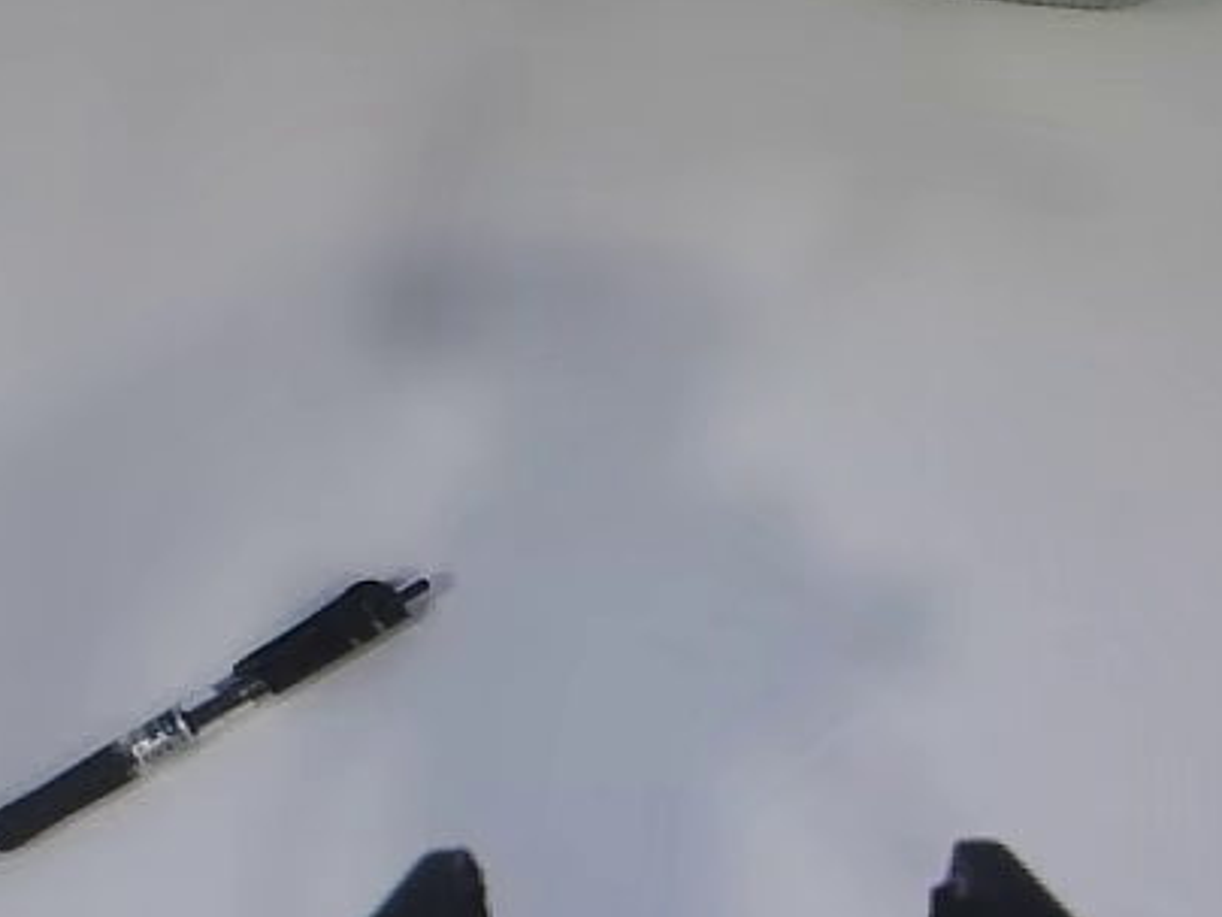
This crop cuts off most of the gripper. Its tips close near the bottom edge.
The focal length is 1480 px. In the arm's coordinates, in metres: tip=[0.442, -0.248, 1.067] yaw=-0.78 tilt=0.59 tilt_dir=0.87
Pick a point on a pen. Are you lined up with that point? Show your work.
Pen: at (376, 606)
Where the gripper would land: (740, 845)
Gap right in the picture ~ -0.100 m
Gap up in the picture ~ 0.067 m
Picture right, in the arm's axes = (cos(yaw), sin(yaw)) = (cos(-0.78), sin(-0.78)) = (0.711, -0.703)
Picture up, in the arm's axes = (-sin(yaw), cos(yaw)) = (0.703, 0.711)
Move = gap right * picture right + gap up * picture up = -0.100 * (0.711, -0.703) + 0.067 * (0.703, 0.711) = (-0.024, 0.118) m
New position = tip + move = (0.442, -0.248) + (-0.024, 0.118) = (0.418, -0.130) m
Length of the move = sqrt((-0.024)**2 + 0.118**2) = 0.120 m
Lined up (within 0.02 m)? 0.120 >= 0.02, so no
